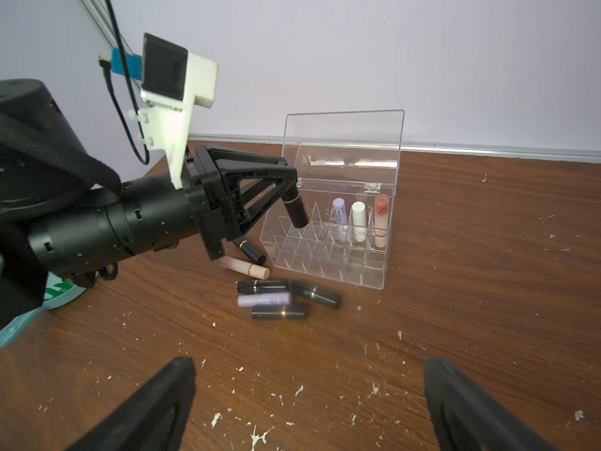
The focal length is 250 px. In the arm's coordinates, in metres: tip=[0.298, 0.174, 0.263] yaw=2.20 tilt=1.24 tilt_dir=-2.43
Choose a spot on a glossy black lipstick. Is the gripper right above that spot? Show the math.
Glossy black lipstick: at (295, 210)
Going straight down, the gripper lands at: (348, 447)
Error right in the picture: about -0.023 m
Error up in the picture: about 0.179 m
Picture right, in the arm's axes = (cos(yaw), sin(yaw)) = (cos(2.20), sin(2.20)) = (-0.589, 0.808)
Picture up, in the arm's axes = (-sin(yaw), cos(yaw)) = (-0.808, -0.589)
Move = error right * picture right + error up * picture up = -0.023 * (-0.589, 0.808) + 0.179 * (-0.808, -0.589) = (-0.131, -0.124) m
Goal = tip + move = (0.298, 0.174) + (-0.131, -0.124) = (0.167, 0.050) m
Length of the move = sqrt((-0.131)^2 + (-0.124)^2) = 0.180 m
Lined up (within 0.02 m)? 0.180 >= 0.02, so no
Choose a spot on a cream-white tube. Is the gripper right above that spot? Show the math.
Cream-white tube: at (359, 221)
Going straight down, the gripper lands at: (348, 447)
Error right in the picture: about 0.051 m
Error up in the picture: about 0.231 m
Picture right, in the arm's axes = (cos(yaw), sin(yaw)) = (cos(2.20), sin(2.20)) = (-0.589, 0.808)
Picture up, in the arm's axes = (-sin(yaw), cos(yaw)) = (-0.808, -0.589)
Move = error right * picture right + error up * picture up = 0.051 * (-0.589, 0.808) + 0.231 * (-0.808, -0.589) = (-0.217, -0.095) m
Goal = tip + move = (0.298, 0.174) + (-0.217, -0.095) = (0.081, 0.079) m
Length of the move = sqrt((-0.217)^2 + (-0.095)^2) = 0.237 m
Lined up (within 0.02 m)? 0.237 >= 0.02, so no
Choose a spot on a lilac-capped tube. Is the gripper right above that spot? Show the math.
Lilac-capped tube: at (339, 210)
Going straight down, the gripper lands at: (348, 447)
Error right in the picture: about 0.025 m (as if seen from straight overhead; perspective puts the point's pixel left of the landing spot)
Error up in the picture: about 0.244 m
Picture right, in the arm's axes = (cos(yaw), sin(yaw)) = (cos(2.20), sin(2.20)) = (-0.589, 0.808)
Picture up, in the arm's axes = (-sin(yaw), cos(yaw)) = (-0.808, -0.589)
Move = error right * picture right + error up * picture up = 0.025 * (-0.589, 0.808) + 0.244 * (-0.808, -0.589) = (-0.212, -0.124) m
Goal = tip + move = (0.298, 0.174) + (-0.212, -0.124) = (0.086, 0.050) m
Length of the move = sqrt((-0.212)^2 + (-0.124)^2) = 0.246 m
Lined up (within 0.02 m)? 0.246 >= 0.02, so no
